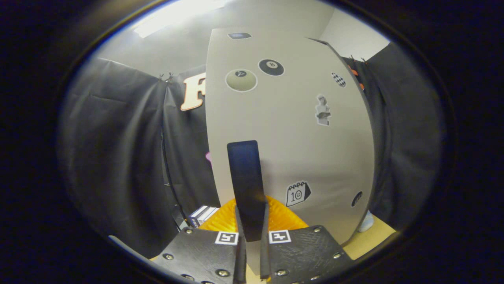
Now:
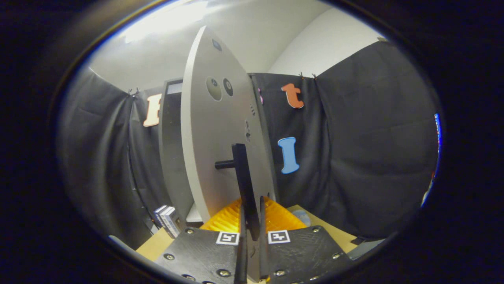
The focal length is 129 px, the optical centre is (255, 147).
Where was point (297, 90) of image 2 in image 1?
[355, 72]
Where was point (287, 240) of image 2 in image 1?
on the gripper
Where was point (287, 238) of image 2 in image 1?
on the gripper
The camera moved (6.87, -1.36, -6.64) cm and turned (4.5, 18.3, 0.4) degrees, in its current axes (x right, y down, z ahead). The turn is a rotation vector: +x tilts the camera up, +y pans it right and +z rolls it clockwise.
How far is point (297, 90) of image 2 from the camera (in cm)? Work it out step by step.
In image 1: (355, 72)
Lens distortion: too large to triangulate
Estimated depth ≈ 42.8 cm
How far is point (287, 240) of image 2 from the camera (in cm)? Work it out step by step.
In image 1: it moves with the camera, so can't triangulate
Estimated depth ≈ 5.8 cm
